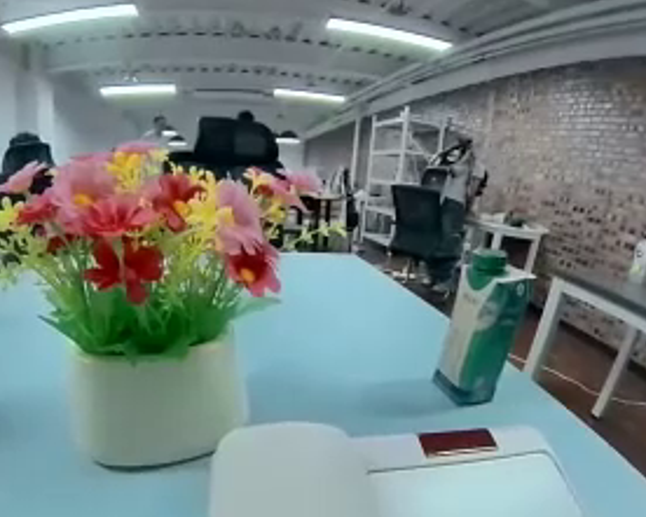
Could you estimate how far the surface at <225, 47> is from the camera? 467.0 cm from the camera.
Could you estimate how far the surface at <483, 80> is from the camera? 393.5 cm from the camera.
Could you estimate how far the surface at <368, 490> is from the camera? 10.5 cm from the camera.
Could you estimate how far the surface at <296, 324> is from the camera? 43.4 cm from the camera.
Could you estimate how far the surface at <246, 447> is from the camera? 10.5 cm from the camera.
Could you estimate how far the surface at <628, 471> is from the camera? 20.3 cm from the camera.
